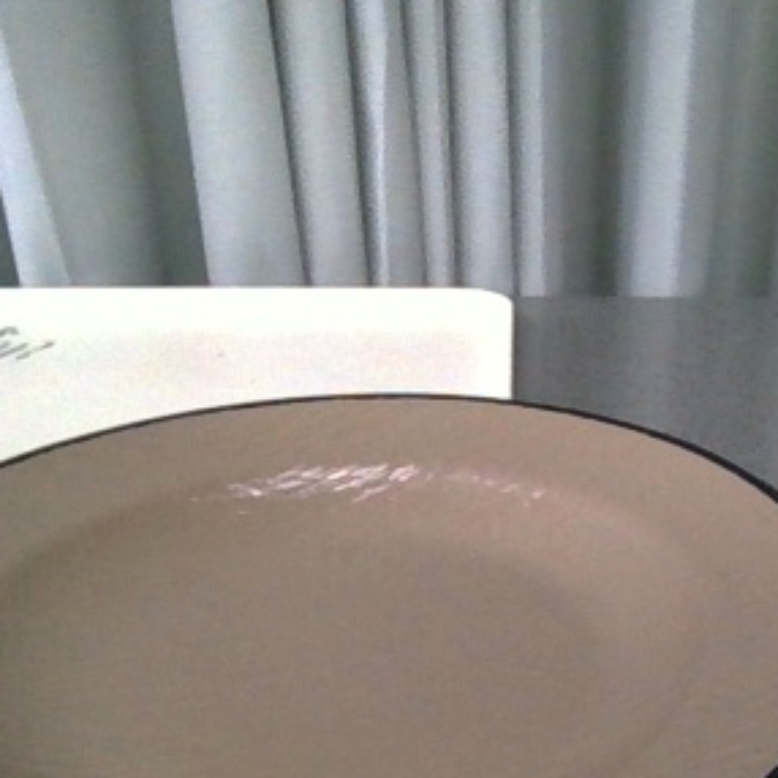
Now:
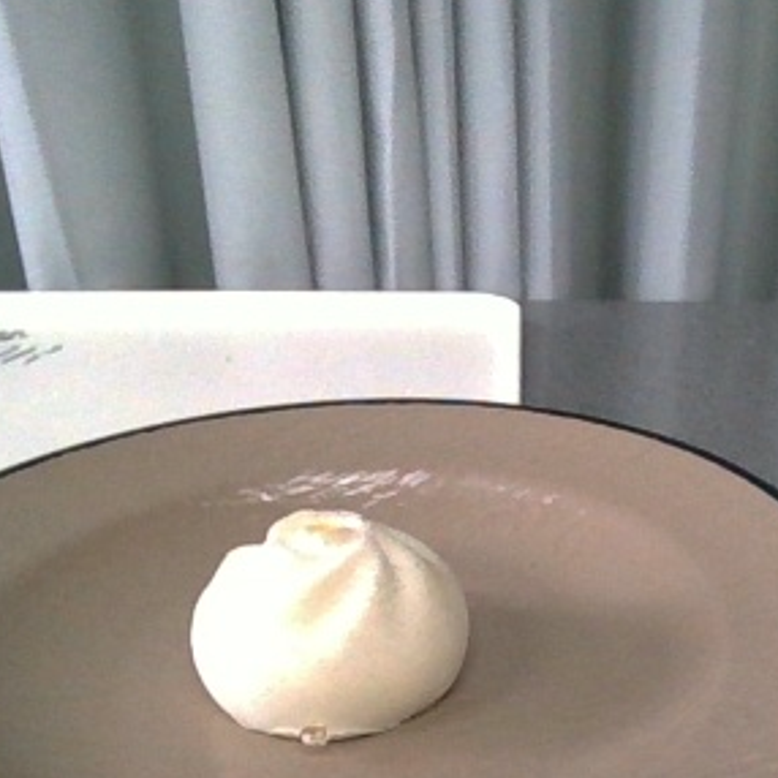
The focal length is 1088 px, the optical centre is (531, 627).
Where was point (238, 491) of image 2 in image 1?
[227, 486]
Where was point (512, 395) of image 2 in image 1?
[503, 390]
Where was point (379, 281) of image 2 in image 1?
[371, 277]
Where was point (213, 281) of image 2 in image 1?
[205, 277]
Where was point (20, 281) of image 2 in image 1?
[12, 278]
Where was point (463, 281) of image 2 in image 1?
[456, 277]
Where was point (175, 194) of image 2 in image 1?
[167, 191]
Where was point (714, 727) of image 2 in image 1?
[700, 719]
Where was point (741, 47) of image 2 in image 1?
[733, 43]
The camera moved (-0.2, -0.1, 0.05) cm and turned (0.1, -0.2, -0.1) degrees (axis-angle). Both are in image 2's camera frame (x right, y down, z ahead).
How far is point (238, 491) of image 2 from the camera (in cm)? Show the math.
Match in image 1: (227, 486)
Lens distortion: small
Without the rotation = (227, 486) rotated by (-0.1, 0.2, 0.1) degrees = (231, 488)
Disparity in x = 231 - 238 = -7 px, too small to triangulate
Estimated depth ~ 31.4 cm
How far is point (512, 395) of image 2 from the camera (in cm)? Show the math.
Match in image 1: (503, 390)
Lens distortion: small
Without the rotation = (503, 390) rotated by (-0.1, 0.2, 0.1) degrees = (507, 392)
Disparity in x = 507 - 512 = -5 px, too small to triangulate
Estimated depth ~ 47.7 cm
